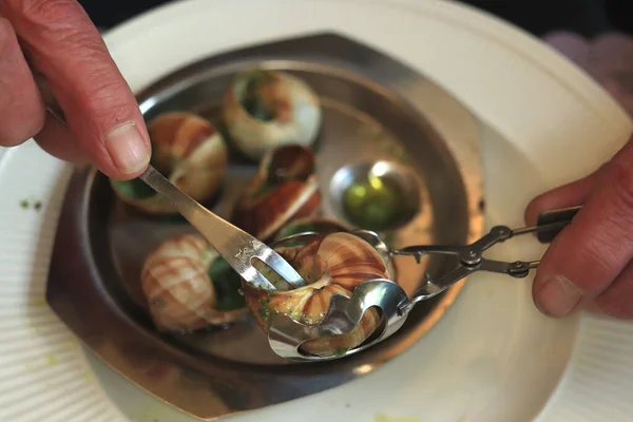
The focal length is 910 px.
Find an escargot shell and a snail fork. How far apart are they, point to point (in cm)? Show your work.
Escargot shell: pixel (323, 283), depth ≈ 26.0 cm
Snail fork: pixel (207, 221), depth ≈ 26.8 cm
Gap in the image plane ≈ 3.9 cm
Depth gap = 26.8 - 26.0 = 0.8 cm
Distance = sqrt(gap in the image plane^2 + depth gap^2) = sqrt(3.9^2 + 0.8^2) = 4.0 cm
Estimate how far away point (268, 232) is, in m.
0.300
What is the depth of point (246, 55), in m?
0.355
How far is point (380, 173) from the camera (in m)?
0.344
